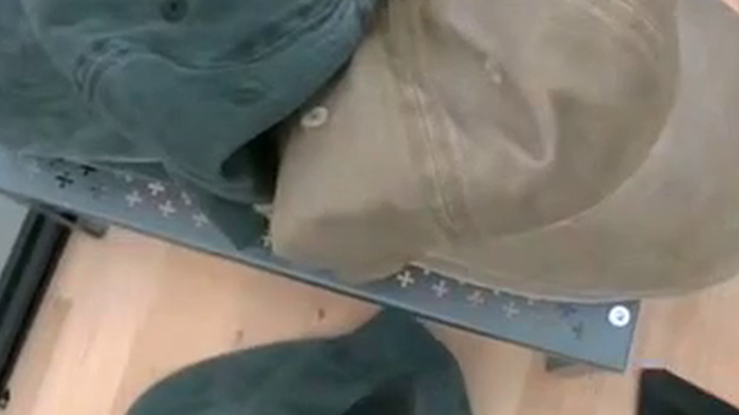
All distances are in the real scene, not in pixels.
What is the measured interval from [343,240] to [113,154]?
12.5cm

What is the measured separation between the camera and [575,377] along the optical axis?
0.43 metres

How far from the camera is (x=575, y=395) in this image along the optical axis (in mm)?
432

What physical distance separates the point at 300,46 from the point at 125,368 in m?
0.30

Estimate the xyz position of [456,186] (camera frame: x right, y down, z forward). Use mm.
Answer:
(26, -6, 214)

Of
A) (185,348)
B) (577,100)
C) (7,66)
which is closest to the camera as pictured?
(577,100)

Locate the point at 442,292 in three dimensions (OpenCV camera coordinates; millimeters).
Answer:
(34, 38, 325)

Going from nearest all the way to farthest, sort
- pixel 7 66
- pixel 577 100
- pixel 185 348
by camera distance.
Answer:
pixel 577 100 → pixel 7 66 → pixel 185 348

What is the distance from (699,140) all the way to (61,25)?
21.5 cm

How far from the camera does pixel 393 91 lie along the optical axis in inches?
8.72

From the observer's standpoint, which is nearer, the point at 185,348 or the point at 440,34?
the point at 440,34

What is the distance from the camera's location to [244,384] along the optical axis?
1.401 feet

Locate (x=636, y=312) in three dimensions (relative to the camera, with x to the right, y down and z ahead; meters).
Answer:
(0.119, 0.046, 0.311)

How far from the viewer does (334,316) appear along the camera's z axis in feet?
1.49

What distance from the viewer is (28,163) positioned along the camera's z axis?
35.5 centimetres

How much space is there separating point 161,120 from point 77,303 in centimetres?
28.1

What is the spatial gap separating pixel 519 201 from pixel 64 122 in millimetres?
192

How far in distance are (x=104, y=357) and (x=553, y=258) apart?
0.31 metres

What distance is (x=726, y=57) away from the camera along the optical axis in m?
0.25

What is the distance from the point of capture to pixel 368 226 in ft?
0.74

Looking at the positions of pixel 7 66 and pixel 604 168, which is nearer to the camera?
pixel 604 168

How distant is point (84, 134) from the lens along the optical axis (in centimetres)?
30.8

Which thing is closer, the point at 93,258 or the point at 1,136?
the point at 1,136
